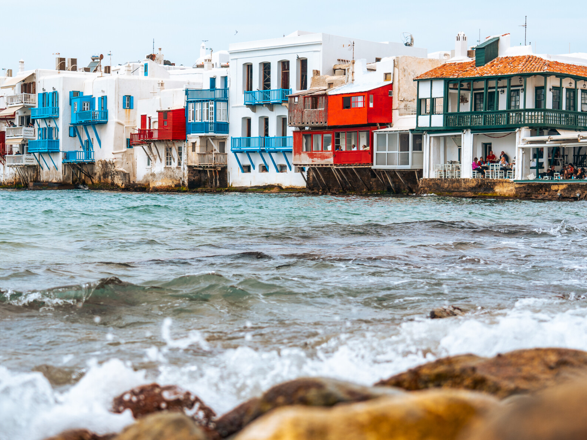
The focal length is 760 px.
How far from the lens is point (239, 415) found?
12.5 feet

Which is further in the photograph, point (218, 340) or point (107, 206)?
point (107, 206)

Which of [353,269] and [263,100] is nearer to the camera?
[353,269]

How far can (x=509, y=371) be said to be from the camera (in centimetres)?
418

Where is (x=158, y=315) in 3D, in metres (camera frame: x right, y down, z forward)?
(-1.59, 1.12, 8.94)

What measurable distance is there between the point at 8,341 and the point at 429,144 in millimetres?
39316

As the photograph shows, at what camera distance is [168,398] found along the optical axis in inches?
173

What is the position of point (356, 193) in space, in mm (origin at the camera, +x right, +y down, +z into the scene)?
(3904, -1682, 47449)

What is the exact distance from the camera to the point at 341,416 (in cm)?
223

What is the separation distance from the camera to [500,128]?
41602 millimetres

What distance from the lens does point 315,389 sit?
10.5 feet

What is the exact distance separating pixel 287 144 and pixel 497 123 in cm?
1525

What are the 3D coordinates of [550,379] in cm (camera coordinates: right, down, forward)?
(133, 82, 399)

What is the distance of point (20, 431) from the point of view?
4.25 meters

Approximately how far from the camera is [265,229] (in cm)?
2180

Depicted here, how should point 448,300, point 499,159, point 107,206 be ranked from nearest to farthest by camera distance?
point 448,300 → point 107,206 → point 499,159

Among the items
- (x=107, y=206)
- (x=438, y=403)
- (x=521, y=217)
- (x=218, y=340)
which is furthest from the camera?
(x=107, y=206)

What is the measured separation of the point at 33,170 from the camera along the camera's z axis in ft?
216

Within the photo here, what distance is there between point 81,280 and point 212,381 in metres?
6.34

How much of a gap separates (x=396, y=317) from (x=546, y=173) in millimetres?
34553

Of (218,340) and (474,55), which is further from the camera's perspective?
(474,55)

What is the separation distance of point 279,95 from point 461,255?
126 feet

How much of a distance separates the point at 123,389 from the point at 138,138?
5453 cm
